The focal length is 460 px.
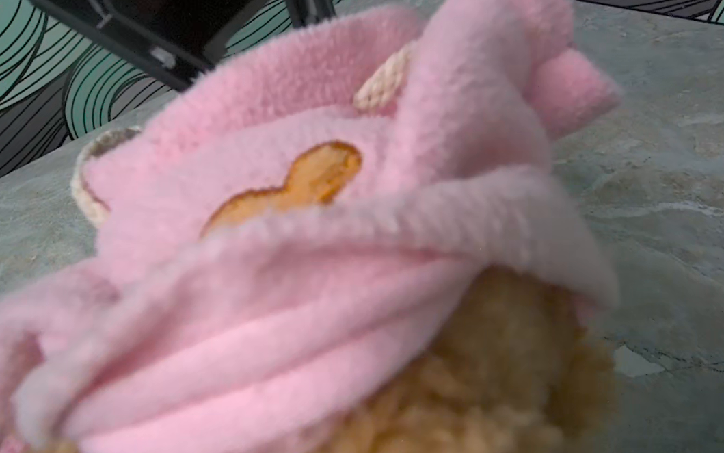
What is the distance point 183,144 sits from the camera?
8.3 centimetres

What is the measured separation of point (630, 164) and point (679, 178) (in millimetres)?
29

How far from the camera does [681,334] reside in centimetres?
22.3

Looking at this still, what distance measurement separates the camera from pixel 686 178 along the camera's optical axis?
11.29 inches

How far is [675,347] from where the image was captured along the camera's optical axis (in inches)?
8.61

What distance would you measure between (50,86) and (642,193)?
2.038 ft

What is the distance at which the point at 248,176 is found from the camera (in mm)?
72

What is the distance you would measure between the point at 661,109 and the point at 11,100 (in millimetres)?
660

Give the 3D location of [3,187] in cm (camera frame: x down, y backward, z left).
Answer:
(-4.1, -49.4, 39.1)

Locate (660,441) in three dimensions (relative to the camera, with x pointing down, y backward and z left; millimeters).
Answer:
(82, -194, -122)

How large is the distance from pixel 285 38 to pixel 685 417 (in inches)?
8.53

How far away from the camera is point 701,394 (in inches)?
8.00

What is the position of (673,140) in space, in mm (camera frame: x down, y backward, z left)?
(-54, -312, -209)

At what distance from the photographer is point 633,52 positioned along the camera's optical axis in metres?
0.393

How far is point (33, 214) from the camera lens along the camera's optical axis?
43.7 cm

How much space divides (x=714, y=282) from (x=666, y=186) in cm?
7.1

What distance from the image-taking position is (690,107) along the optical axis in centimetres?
32.9
